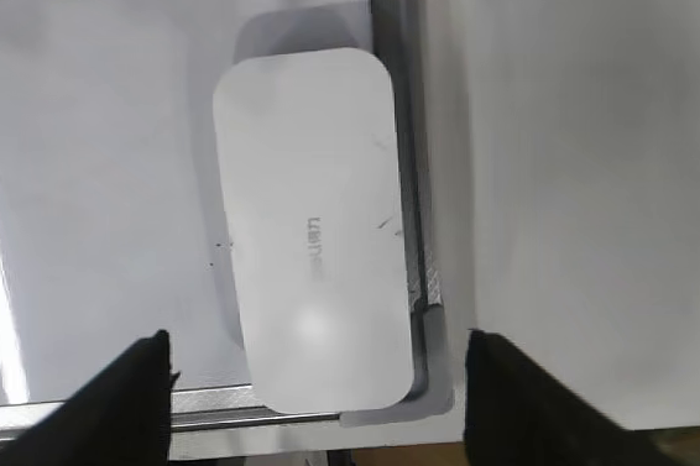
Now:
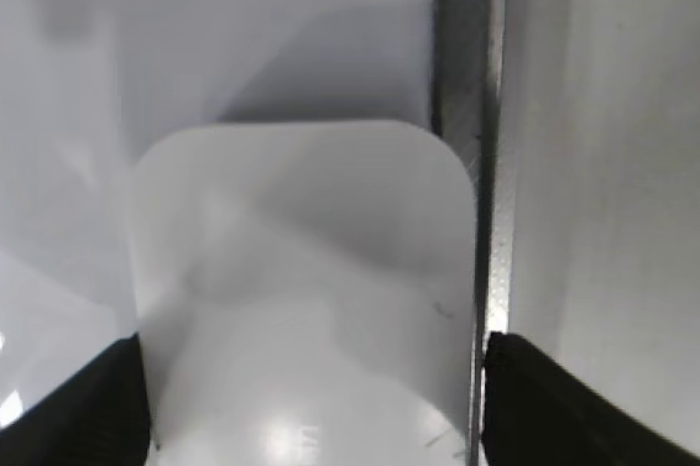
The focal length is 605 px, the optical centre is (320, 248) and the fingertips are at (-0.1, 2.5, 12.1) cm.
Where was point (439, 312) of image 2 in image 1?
[377, 145]
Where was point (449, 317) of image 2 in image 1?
[384, 148]
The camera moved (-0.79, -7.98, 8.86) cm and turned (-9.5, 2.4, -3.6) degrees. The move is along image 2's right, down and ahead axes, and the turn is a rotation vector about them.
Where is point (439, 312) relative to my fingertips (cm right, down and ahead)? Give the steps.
In image 1: (377, 145)
Lens distortion: small
Corrected for the turn = (377, 145) rotated by (9.5, -2.4, 3.6) degrees = (363, 42)
Parallax in y = 42 - 312 = -270 px
Pixels from centre = 42 - 248 = -206 px
Depth = (focal length * move down - pixels from centre * move ahead) / parallax = (605 * (-7.98) - (-206) * 8.86) / (-270) = (-4827.9 - (-1825.16)) / (-270) = -3002.74 / (-270) = 11.1 cm
Right of the camera = (x - centre x) * depth / focal length = (439 - 320) * 11.1 / 605 = 2.2 cm
Down from the camera = (y - centre y) * depth / focal length = (312 - 248) * 11.1 / 605 = 1.2 cm
From the fingertips = (right, down, depth) - fingertips = (2.2, 1.2, 11.1) - (-0.1, 2.5, 12.1) = (2.3, -1.3, -1.0) cm
Would closing now pinch that exact spot? maybe
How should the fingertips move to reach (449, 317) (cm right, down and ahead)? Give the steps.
In image 1: (384, 148)
Lens distortion: small
Corrected for the turn = (384, 148) rotated by (9.5, -2.4, 3.6) degrees = (370, 45)
Parallax in y = 45 - 317 = -272 px
Pixels from centre = 45 - 248 = -203 px
Depth = (focal length * move down - pixels from centre * move ahead) / parallax = (605 * (-7.98) - (-203) * 8.86) / (-272) = (-4827.9 - (-1798.58)) / (-272) = -3029.32 / (-272) = 11.1 cm
Right of the camera = (x - centre x) * depth / focal length = (449 - 320) * 11.1 / 605 = 2.4 cm
Down from the camera = (y - centre y) * depth / focal length = (317 - 248) * 11.1 / 605 = 1.3 cm
From the fingertips = (right, down, depth) - fingertips = (2.4, 1.3, 11.1) - (-0.1, 2.5, 12.1) = (2.5, -1.2, -1.0) cm
Would closing now pinch that exact spot? maybe
